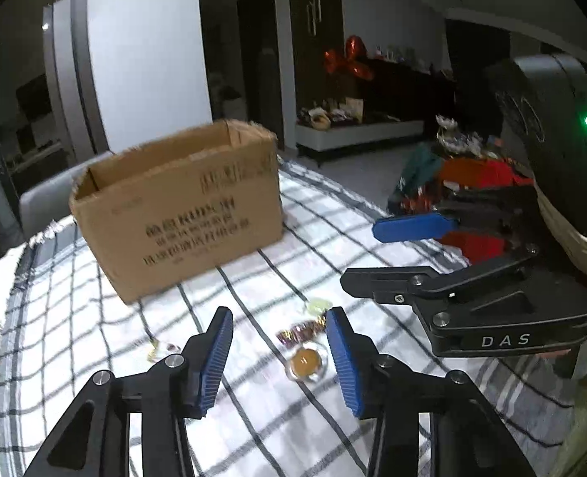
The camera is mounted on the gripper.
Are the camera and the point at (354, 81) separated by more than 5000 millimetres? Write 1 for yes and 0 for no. 0
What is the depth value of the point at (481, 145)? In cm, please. The camera is 192 centimetres from the point at (481, 145).
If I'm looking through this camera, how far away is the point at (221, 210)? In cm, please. Depth: 28 centimetres.
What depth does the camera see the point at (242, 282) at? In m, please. Approximately 0.30 metres.
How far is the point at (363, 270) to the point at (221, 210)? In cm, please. Just about 19 centimetres.
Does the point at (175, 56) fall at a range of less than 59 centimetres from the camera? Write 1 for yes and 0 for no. 0
